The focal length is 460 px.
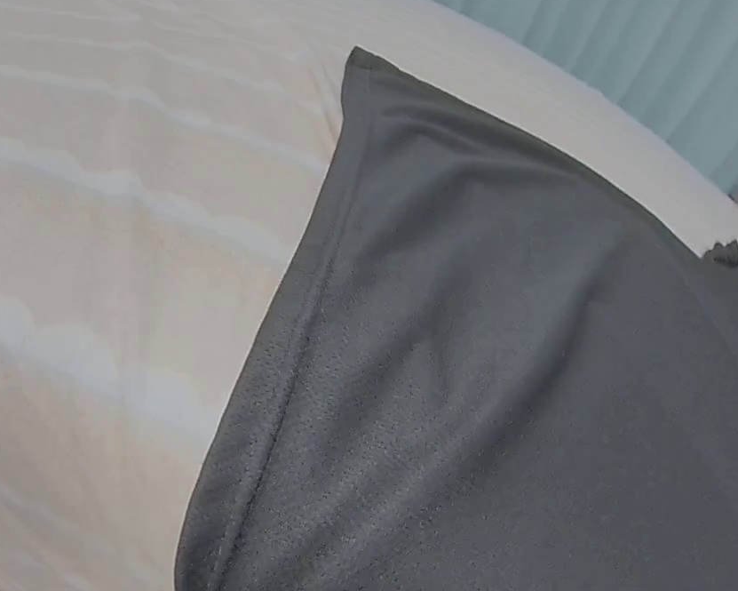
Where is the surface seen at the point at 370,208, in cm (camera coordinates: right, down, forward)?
(0.2, -3.6, 20.7)

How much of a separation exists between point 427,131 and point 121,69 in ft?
0.60

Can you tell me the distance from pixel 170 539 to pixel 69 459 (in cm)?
4.1

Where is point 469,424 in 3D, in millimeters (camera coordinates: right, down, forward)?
(35, 41, 157)

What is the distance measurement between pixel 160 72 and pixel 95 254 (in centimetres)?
17.1

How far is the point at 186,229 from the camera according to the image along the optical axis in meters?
0.16

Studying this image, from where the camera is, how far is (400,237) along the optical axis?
19.9 centimetres

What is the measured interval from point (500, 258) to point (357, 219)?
0.233 feet

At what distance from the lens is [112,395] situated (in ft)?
0.37

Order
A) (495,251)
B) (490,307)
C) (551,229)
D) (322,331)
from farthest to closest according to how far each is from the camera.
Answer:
(551,229) → (495,251) → (490,307) → (322,331)

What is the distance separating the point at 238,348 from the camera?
0.14 m

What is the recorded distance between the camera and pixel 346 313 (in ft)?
0.53

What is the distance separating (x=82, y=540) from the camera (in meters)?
0.12

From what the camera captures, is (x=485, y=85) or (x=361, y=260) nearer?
(x=361, y=260)

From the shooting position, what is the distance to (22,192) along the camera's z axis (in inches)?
5.71

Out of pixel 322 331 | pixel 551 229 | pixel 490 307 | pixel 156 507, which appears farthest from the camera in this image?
pixel 551 229

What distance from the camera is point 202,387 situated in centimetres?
12.2

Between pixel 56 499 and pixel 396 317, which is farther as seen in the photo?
pixel 396 317

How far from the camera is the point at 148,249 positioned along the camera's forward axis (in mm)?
148

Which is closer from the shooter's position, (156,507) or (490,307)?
(156,507)

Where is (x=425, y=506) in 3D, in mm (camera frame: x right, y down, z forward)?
(20, 62, 136)

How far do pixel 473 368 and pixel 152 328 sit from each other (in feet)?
0.37

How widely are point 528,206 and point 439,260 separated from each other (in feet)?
0.40
